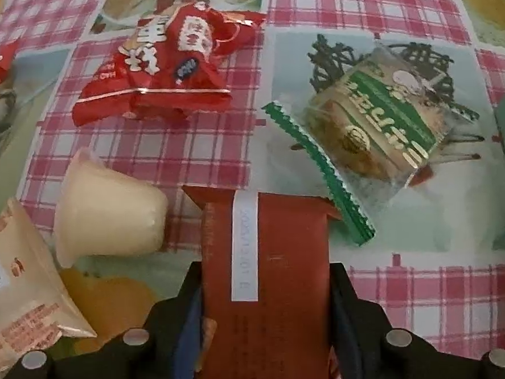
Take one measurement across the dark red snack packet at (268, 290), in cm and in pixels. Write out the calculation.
Real size ≈ 3.6 cm
Edge pixels: (203, 291), (328, 290)
Apparent size = √((328 - 203)² + (291 - 290)²) = 125 px
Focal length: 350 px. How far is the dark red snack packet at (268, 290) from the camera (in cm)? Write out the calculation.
Distance = focal length × real size / apparent size = 350 × 3.6 / 125 = 10.1 cm
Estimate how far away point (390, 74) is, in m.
0.139
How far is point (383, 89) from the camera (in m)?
0.137
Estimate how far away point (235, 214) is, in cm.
10.4
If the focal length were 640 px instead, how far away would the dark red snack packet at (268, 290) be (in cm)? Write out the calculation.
Distance = focal length × real size / apparent size = 640 × 3.6 / 125 = 18.4 cm
